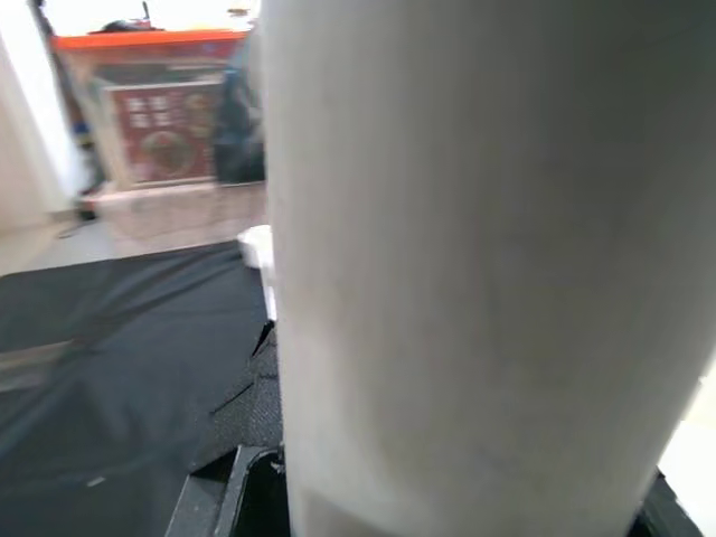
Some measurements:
does the leg @ (481, 247) sit closer to the lens than the point at (172, 47) does
Yes.
what's the real distance the leg @ (481, 247) to the point at (580, 492)
(in meters) Number only.
0.035
Distance of the point at (73, 39) from camera < 2 m?
Yes.
How far is the point at (580, 492) from me, looking through this camera (meters)? Number only.
0.055
Camera-to-point at (515, 472) range (meters)? Number only.
0.053
Given 0.08 m, is the point at (322, 491) nearer the camera than that?
Yes.
